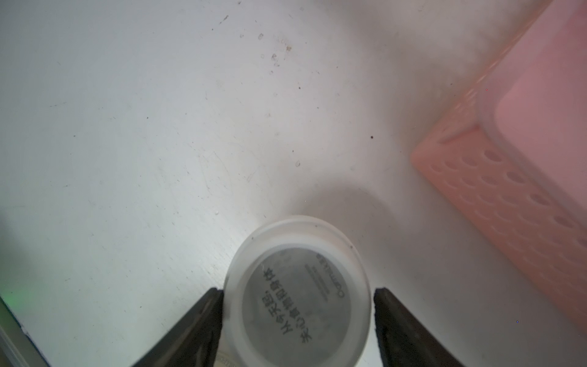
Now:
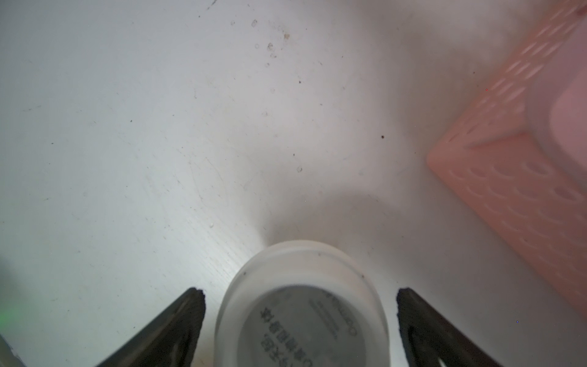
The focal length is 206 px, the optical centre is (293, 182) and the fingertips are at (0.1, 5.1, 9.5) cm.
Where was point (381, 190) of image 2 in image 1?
[370, 184]
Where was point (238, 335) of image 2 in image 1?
[243, 292]
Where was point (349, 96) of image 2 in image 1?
[342, 101]
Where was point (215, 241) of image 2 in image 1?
[219, 228]
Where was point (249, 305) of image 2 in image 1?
[252, 262]
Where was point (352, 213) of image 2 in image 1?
[344, 205]
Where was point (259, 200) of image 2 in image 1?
[260, 190]
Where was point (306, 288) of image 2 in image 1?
[304, 251]
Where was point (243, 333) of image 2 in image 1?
[247, 290]
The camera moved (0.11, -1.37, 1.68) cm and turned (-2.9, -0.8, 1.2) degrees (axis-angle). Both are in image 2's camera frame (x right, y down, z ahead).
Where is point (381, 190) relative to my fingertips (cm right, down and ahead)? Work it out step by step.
Match in image 1: (370, 184)
Lens distortion: small
Without the rotation = (370, 184) rotated by (2.9, 0.8, -1.2) degrees = (373, 172)
Parallax in y = 172 - 190 = -18 px
Pixels from centre = 172 - 182 = -10 px
Depth = (focal length * move down - pixels from centre * move ahead) / parallax = (206 * (-1.37) - (-10) * 1.68) / (-18) = (-282.22 - (-16.8)) / (-18) = -265.42 / (-18) = 14.7 cm
Right of the camera = (x - centre x) * depth / focal length = (381 - 293) * 14.7 / 206 = 6.3 cm
Down from the camera = (y - centre y) * depth / focal length = (190 - 182) * 14.7 / 206 = 0.6 cm
Offset = (right, down, depth) - fingertips = (6.3, 0.6, 14.7) - (0.1, 5.1, 9.5) = (6.2, -4.5, 5.2) cm
Would closing now pinch that exact spot? no
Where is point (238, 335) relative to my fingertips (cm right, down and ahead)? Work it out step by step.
Match in image 1: (243, 292)
Lens distortion: small
Without the rotation = (243, 292) rotated by (2.9, 0.8, -1.2) degrees = (249, 280)
Parallax in y = 280 - 335 = -55 px
Pixels from centre = 280 - 182 = 98 px
Depth = (focal length * move down - pixels from centre * move ahead) / parallax = (206 * (-1.37) - 98 * 1.68) / (-55) = (-282.22 - 164.64) / (-55) = -446.86 / (-55) = 8.1 cm
Right of the camera ~ -2.2 cm
Down from the camera ~ 5.6 cm
Offset = (right, down, depth) - fingertips = (-2.2, 5.6, 8.1) - (0.1, 5.1, 9.5) = (-2.3, 0.5, -1.4) cm
Would closing now pinch that exact spot? maybe
